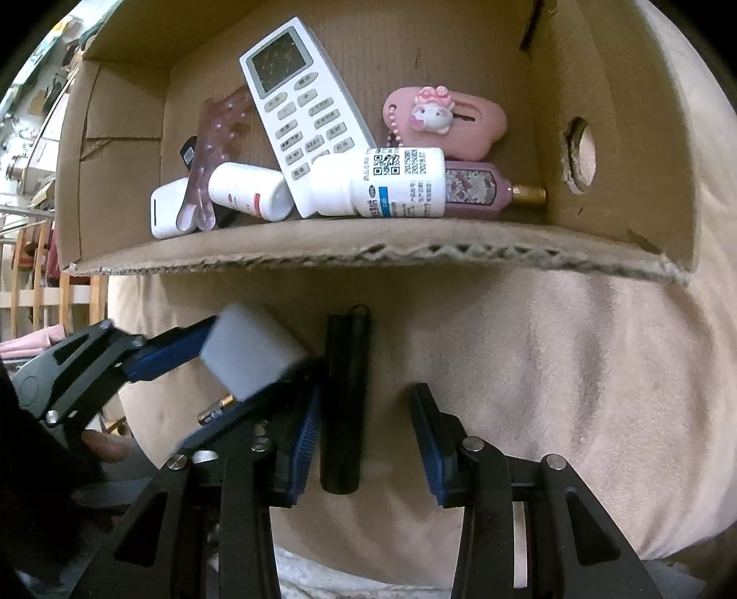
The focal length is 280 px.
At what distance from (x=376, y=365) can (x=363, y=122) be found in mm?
109

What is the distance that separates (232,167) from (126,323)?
20.1cm

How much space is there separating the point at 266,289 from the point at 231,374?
0.158 feet

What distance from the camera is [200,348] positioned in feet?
0.404

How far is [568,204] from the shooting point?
0.234ft

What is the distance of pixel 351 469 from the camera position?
4.83 inches

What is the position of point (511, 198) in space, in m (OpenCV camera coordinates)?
(0.059, -0.049, 0.097)

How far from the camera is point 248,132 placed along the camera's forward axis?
0.131m

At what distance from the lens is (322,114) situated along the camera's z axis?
0.100 metres

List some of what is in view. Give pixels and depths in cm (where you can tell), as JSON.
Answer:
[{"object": "box", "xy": [368, 249]}, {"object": "pink case", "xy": [452, 120], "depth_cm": 8.8}, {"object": "white bottle", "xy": [382, 184], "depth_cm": 8.5}, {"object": "smaller white tube", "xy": [248, 189], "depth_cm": 12.0}, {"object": "white remote", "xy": [303, 115], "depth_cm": 10.3}, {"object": "black stick", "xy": [346, 392], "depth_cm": 12.1}]

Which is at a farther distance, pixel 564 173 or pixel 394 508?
pixel 394 508

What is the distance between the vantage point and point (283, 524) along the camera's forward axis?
0.147 m

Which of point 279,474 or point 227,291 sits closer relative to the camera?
point 279,474

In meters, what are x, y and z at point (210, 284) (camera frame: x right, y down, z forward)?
(-0.097, -0.022, 0.157)

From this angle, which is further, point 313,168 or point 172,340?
point 172,340

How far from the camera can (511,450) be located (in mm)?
103

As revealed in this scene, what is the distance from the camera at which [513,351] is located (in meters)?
0.104

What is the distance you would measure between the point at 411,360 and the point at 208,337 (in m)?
0.097
